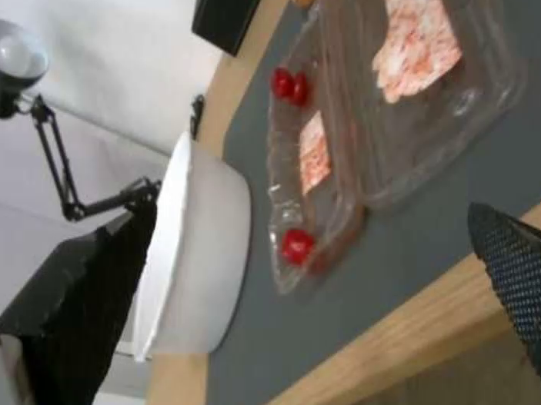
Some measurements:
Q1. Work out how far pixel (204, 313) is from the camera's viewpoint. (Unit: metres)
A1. 0.421 metres

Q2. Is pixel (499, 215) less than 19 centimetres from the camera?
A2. yep

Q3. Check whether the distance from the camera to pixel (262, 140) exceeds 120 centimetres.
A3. nope

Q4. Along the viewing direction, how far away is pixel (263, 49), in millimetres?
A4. 593 millimetres

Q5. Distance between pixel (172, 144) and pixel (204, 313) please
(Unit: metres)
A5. 0.745 metres

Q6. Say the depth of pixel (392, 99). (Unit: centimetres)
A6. 25.5 centimetres

